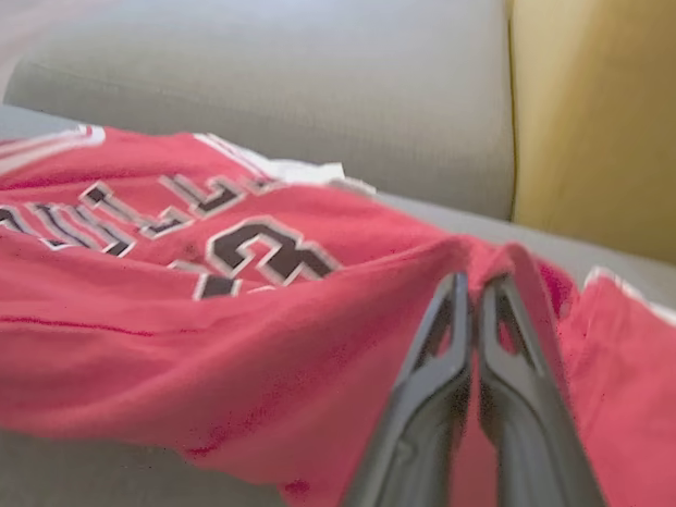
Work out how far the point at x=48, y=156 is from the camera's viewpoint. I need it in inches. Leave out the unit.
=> 13.5
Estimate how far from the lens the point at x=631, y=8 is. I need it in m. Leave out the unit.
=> 0.396
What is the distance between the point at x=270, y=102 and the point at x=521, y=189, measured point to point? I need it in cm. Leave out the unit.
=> 28.7
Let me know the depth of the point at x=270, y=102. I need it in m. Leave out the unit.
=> 0.595
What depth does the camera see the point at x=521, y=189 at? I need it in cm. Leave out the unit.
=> 57.9
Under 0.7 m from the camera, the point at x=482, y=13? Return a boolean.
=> false
